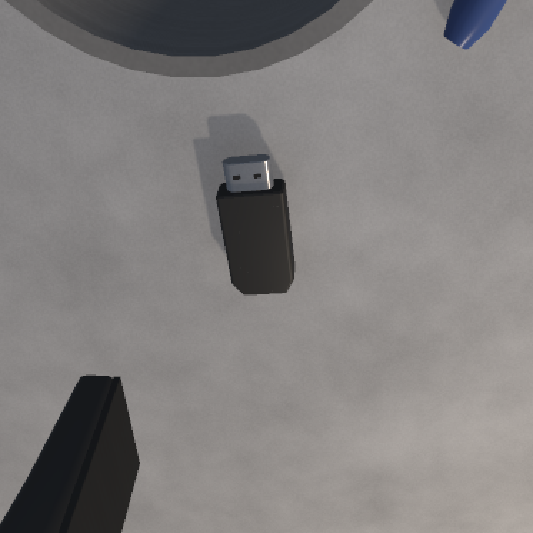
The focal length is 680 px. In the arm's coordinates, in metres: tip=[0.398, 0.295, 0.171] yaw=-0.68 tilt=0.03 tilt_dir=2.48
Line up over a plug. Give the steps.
Plug: pixel (256, 226)
Spot straight below the gripper: (374, 164)
Error right in the image ~ -0.039 m
Error up in the image ~ -0.017 m
Image right, in the arm's axes = (cos(yaw), sin(yaw)) = (cos(-0.68), sin(-0.68)) = (0.778, -0.629)
Image up, in the arm's axes = (-sin(yaw), cos(yaw)) = (0.629, 0.778)
Move = error right * image right + error up * image up = -0.039 * (0.778, -0.629) + (-0.017) * (0.629, 0.778) = (-0.041, 0.011) m
Goal = tip + move = (0.398, 0.295) + (-0.041, 0.011) = (0.357, 0.306) m
Length of the move = sqrt((-0.041)**2 + 0.011**2) = 0.042 m
Lined up before moving (within 0.02 m)? 0.042 >= 0.02, so no
